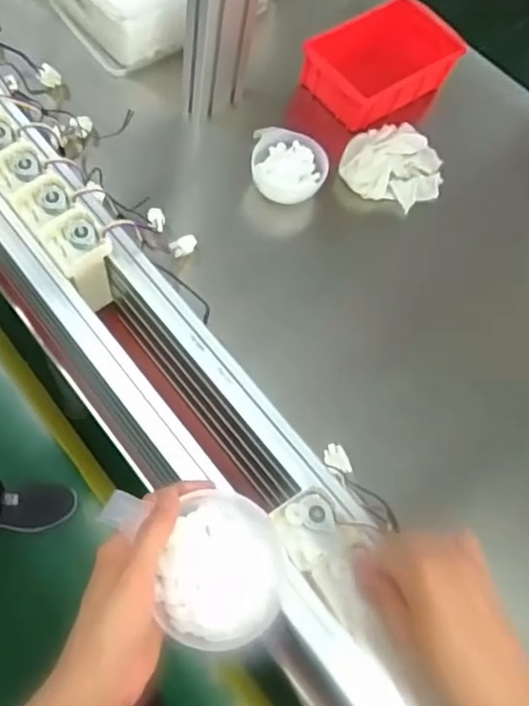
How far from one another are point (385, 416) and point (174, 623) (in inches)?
37.56

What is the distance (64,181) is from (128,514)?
348 mm

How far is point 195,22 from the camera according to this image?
27.81 inches

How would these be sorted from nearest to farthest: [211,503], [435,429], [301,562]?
[211,503] < [301,562] < [435,429]

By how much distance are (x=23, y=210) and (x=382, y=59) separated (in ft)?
1.794

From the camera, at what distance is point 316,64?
0.851 m

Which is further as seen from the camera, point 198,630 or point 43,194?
point 43,194

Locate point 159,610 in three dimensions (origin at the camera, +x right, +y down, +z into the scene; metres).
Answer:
(-0.071, 0.170, 0.388)

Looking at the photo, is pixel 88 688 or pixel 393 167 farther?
pixel 393 167

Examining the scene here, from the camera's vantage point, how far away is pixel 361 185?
79.8 centimetres

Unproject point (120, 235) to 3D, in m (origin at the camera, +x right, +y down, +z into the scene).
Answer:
(-0.141, -0.113, 0.562)

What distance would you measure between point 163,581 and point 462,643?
18.5 centimetres

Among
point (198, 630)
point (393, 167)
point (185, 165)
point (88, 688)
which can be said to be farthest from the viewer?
point (185, 165)

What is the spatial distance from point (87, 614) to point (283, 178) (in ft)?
1.944

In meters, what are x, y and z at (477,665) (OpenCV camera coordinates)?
(0.120, 0.180, 0.362)

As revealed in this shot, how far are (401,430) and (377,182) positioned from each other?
61.2 centimetres

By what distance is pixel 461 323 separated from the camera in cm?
164.5

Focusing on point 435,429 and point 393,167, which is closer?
point 393,167

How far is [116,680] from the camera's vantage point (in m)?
0.330

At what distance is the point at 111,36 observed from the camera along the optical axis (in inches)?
31.19

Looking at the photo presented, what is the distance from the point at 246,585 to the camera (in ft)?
1.323

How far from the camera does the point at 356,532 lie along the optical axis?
0.486m

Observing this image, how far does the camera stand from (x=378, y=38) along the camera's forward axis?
844mm
